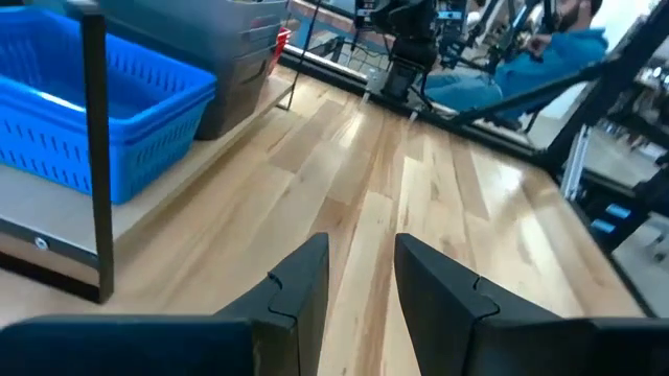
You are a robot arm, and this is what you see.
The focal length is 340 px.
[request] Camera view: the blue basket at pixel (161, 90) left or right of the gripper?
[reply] left
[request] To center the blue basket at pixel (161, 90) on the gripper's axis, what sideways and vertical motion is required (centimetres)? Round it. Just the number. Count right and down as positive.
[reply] -15, -4
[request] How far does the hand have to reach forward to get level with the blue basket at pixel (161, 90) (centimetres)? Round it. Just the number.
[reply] 19
